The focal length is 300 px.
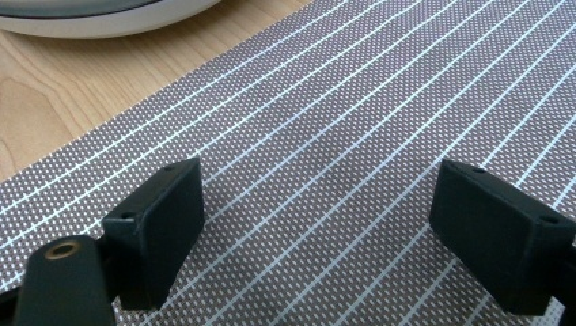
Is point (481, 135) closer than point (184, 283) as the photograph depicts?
No

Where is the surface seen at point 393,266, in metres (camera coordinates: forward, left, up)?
(0.094, -0.034, -0.033)

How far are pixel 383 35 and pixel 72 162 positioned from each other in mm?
149

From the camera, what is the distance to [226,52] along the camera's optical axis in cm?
14.0

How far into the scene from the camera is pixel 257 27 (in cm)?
14.9

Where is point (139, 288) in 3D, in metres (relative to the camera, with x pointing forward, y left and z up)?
(0.063, 0.032, -0.027)

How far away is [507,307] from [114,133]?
0.452 ft

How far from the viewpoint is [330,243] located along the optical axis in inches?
3.86

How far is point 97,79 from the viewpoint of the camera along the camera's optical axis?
0.437 feet

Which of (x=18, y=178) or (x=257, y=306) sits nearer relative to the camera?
(x=257, y=306)

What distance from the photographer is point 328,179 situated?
109 mm

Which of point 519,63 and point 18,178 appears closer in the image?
point 18,178

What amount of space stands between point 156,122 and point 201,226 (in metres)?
0.051

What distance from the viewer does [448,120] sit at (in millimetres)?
121

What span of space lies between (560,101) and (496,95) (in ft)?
0.087

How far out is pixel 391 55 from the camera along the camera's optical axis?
0.457ft

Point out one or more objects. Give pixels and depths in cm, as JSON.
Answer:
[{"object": "placemat", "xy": [353, 102], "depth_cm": 12.6}]

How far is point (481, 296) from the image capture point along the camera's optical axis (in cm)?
9.0
